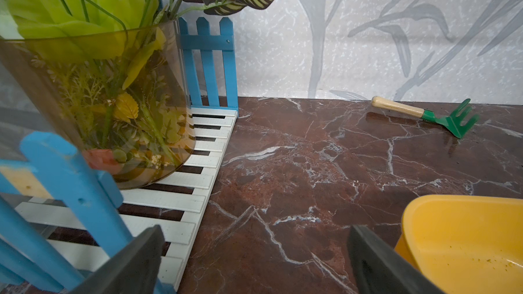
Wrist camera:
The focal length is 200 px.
**Determine the lateral and vertical displacement of the end effector required to align it with the yellow tray located at <467, 238> in the gripper's frame.
(A) 20.5 cm right, then 8.7 cm down (B) 20.5 cm right, then 8.7 cm up (C) 20.5 cm left, then 8.7 cm down (D) 20.5 cm left, then 8.7 cm up**
(A)

**The yellow tray located at <467, 238> — how far ahead of the fingertips along the approach axis?
(A) 5.9 cm (B) 3.4 cm (C) 10.3 cm**
(A)

